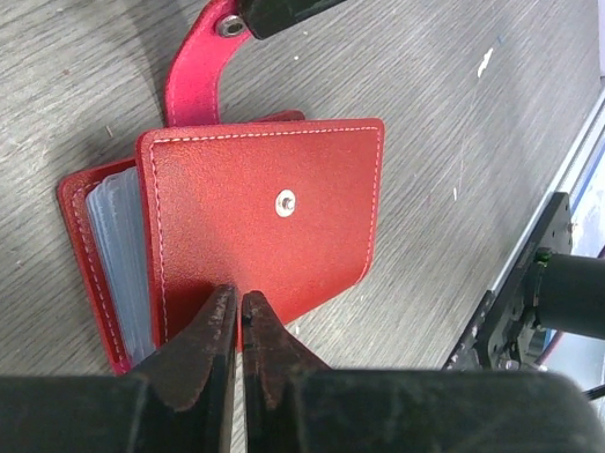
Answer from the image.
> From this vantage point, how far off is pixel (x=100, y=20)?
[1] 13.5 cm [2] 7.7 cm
[1]
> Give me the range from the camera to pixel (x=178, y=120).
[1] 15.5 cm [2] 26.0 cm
[1]
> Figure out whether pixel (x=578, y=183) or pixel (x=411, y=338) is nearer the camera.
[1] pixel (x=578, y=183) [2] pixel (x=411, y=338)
[2]
